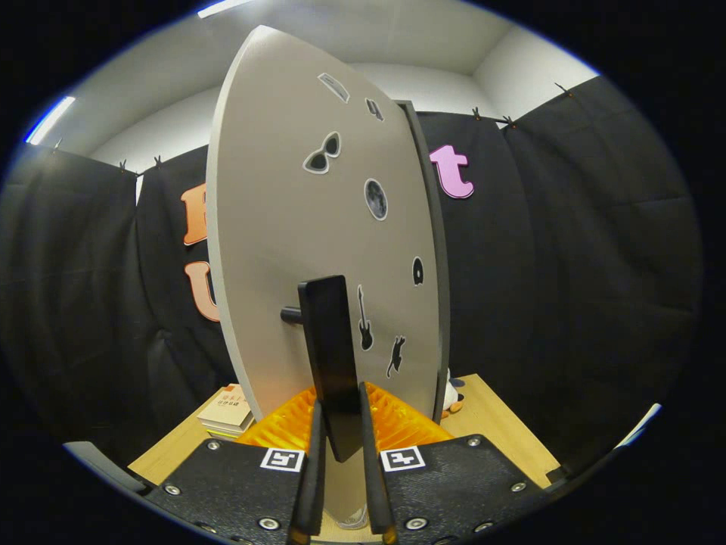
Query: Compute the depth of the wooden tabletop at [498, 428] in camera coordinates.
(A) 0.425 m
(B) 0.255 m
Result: (A) 0.425 m
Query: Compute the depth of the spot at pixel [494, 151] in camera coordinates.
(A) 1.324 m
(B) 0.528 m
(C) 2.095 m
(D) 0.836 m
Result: (D) 0.836 m
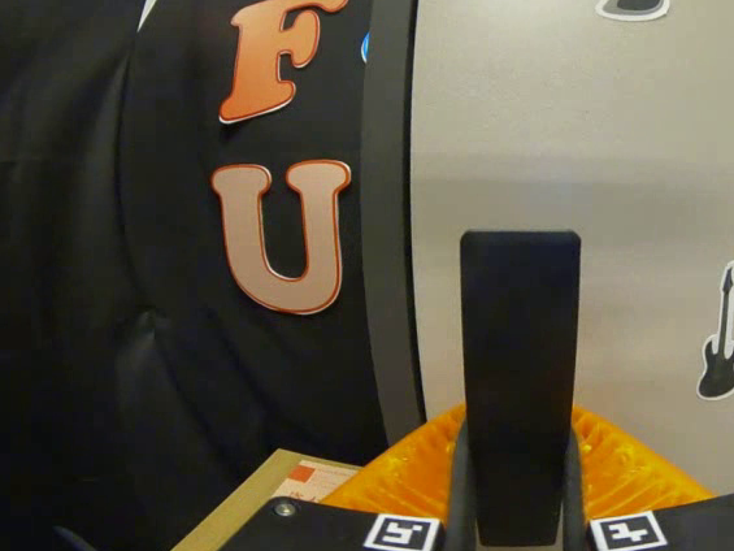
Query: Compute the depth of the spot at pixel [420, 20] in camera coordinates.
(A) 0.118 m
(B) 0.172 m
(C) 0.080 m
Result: (A) 0.118 m
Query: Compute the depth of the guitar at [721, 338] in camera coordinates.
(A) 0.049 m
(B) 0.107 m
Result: (B) 0.107 m
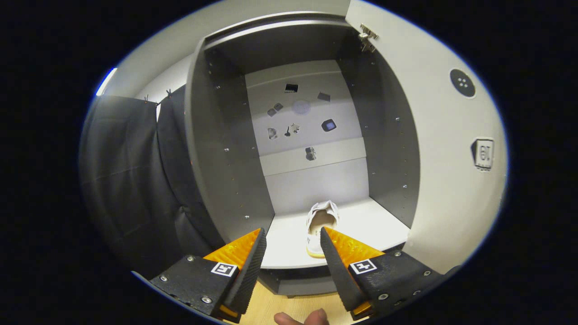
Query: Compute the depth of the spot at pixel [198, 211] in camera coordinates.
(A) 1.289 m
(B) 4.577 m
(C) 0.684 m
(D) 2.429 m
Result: (C) 0.684 m
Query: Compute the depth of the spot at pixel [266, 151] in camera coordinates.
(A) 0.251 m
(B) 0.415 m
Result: (B) 0.415 m
